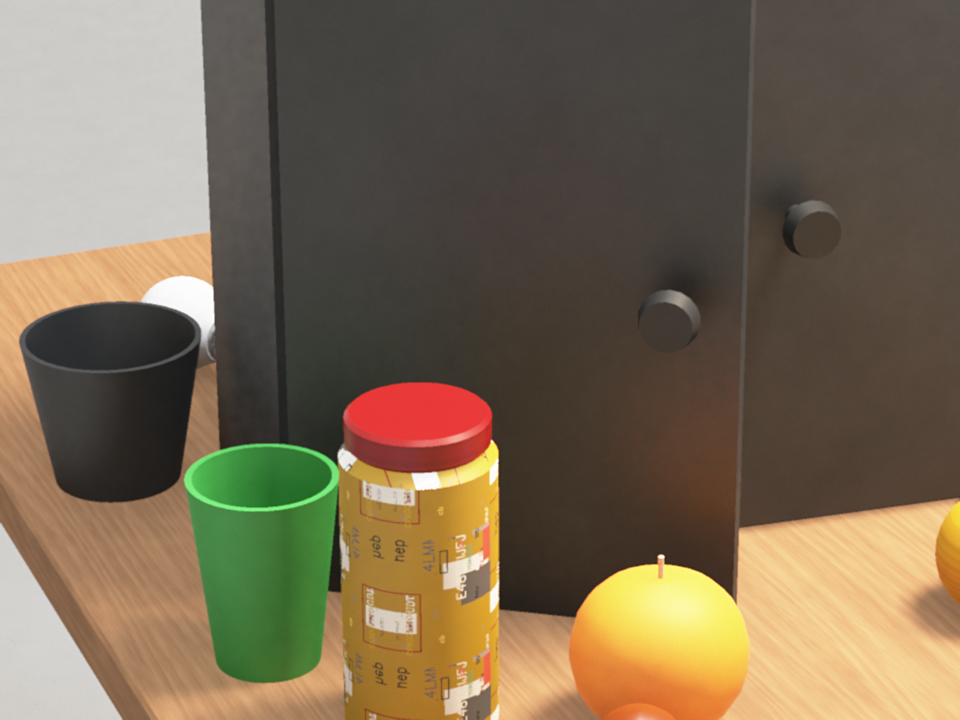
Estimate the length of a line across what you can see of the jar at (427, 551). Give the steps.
Actual size ≈ 6.6 cm
Edges: (340, 552), (497, 551)
Apparent size = √((497 − 340)² + (552 − 551)²) = 157 px
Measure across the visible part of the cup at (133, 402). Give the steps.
Actual size ≈ 7.8 cm
Edges: (35, 402), (191, 402)
Apparent size = 191 − 35 = 156 px
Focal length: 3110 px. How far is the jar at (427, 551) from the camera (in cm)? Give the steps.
Depth = focal length × actual size ÷ apparent size = 3110 × 6.6 ÷ 157 = 130.7 cm
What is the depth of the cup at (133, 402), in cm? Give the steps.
Depth = focal length × actual size ÷ apparent size = 3110 × 7.8 ÷ 156 = 155.5 cm
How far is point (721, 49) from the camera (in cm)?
132.3
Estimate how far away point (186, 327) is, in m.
1.586
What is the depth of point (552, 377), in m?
1.402
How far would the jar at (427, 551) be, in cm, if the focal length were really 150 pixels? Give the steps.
Depth = focal length × actual size ÷ apparent size = 150 × 6.6 ÷ 157 = 6.3 cm
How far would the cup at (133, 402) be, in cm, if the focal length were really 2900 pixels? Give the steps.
Depth = focal length × actual size ÷ apparent size = 2900 × 7.8 ÷ 156 = 145.0 cm
